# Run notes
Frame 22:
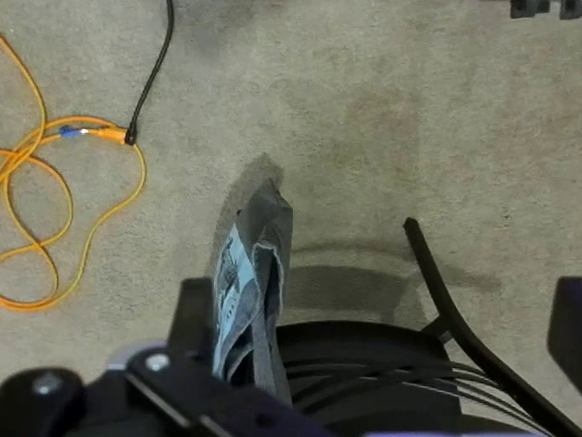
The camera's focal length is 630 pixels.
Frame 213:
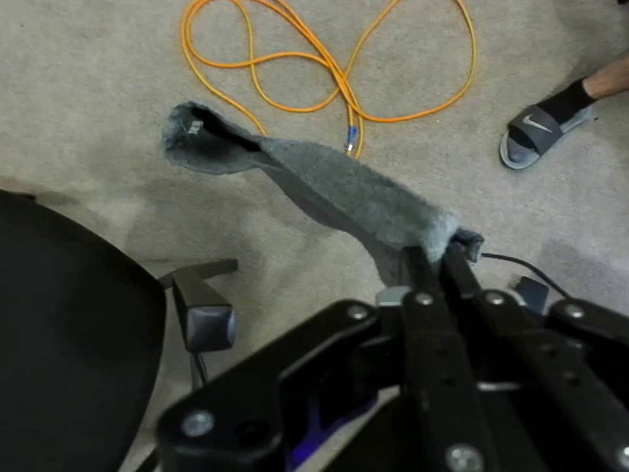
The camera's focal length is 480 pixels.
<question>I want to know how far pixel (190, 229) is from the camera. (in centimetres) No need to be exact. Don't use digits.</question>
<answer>one hundred twenty-six centimetres</answer>
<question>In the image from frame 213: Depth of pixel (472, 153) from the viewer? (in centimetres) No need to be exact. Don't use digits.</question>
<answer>one hundred thirty centimetres</answer>
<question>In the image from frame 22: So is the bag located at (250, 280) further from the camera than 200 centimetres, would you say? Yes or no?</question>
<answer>no</answer>
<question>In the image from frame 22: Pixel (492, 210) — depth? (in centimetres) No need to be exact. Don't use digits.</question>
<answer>one hundred sixty-one centimetres</answer>
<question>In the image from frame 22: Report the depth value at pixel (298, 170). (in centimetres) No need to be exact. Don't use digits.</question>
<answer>one hundred fifty-two centimetres</answer>
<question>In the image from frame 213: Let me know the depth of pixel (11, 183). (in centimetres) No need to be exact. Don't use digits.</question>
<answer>one hundred twenty-three centimetres</answer>
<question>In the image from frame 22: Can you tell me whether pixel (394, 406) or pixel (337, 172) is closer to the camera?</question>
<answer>pixel (394, 406)</answer>
